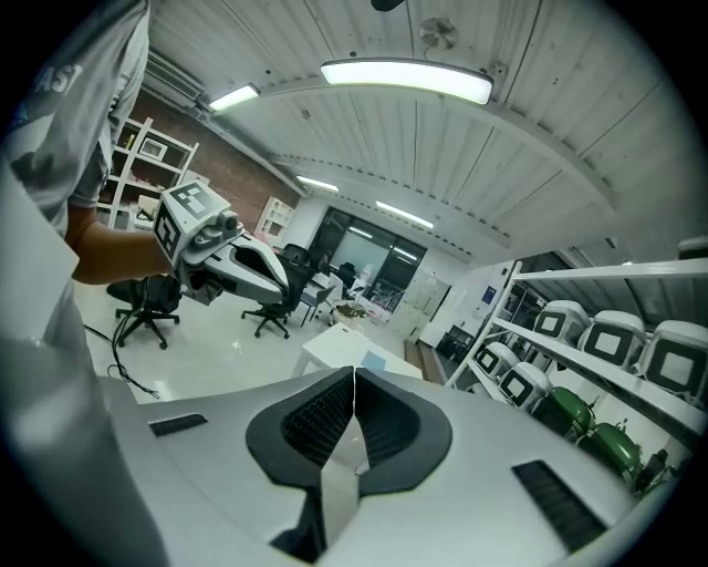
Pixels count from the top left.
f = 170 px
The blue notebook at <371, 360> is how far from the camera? I'd estimate 106.2 cm.
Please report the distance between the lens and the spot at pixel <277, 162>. Maybe 337.9 cm.
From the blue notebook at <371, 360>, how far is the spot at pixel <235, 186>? I get 474.4 cm.
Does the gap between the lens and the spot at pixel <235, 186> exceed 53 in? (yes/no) Yes.
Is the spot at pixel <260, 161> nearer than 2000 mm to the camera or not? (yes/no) No.
